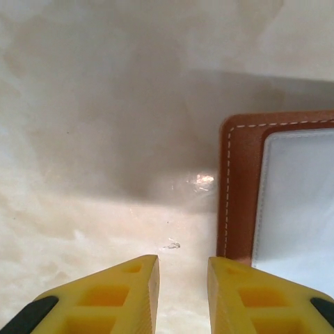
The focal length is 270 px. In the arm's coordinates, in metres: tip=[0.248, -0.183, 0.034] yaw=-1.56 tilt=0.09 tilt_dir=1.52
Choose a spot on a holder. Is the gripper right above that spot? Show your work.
Holder: pixel (238, 188)
Where the gripper would land: (188, 226)
Gap right in the picture ≈ 0.017 m
Gap up in the picture ≈ 0.024 m
Picture right, in the arm's axes = (cos(yaw), sin(yaw)) = (cos(-1.56), sin(-1.56)) = (0.011, -1.000)
Picture up, in the arm's axes = (-sin(yaw), cos(yaw)) = (1.000, 0.011)
Move = gap right · picture right + gap up · picture up = 0.017 · (0.011, -1.000) + 0.024 · (1.000, 0.011) = (0.024, -0.017) m
Target = tip + move = (0.248, -0.183) + (0.024, -0.017) = (0.272, -0.200) m
Length of the move = √(0.024² + (-0.017)²) = 0.029 m
Lined up (within 0.02 m)? 0.029 ≥ 0.02, so no
